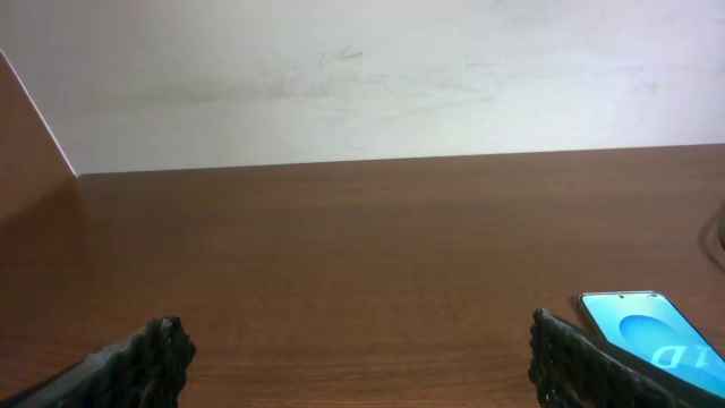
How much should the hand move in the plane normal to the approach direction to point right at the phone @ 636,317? 22.1 centimeters to the right, 13.9 centimeters down.
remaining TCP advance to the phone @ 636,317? 15.3 centimeters.
